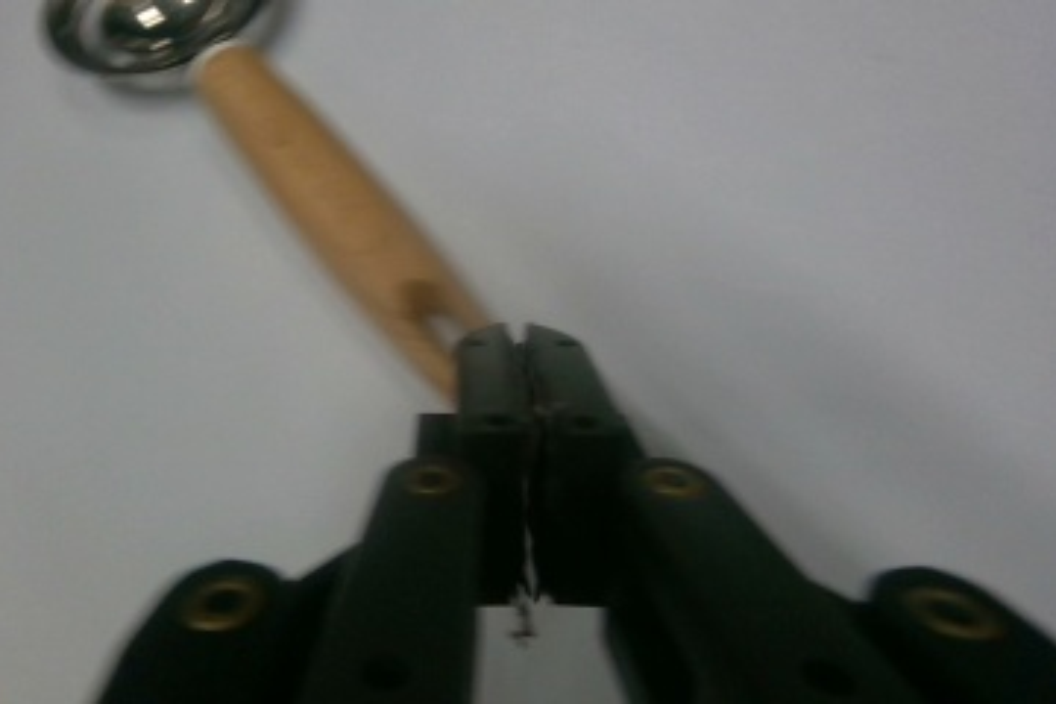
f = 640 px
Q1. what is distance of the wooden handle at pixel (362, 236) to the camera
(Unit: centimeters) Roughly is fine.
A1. I'd estimate 14 cm.

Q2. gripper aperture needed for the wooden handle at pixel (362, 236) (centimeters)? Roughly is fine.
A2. 2 cm, roughly.

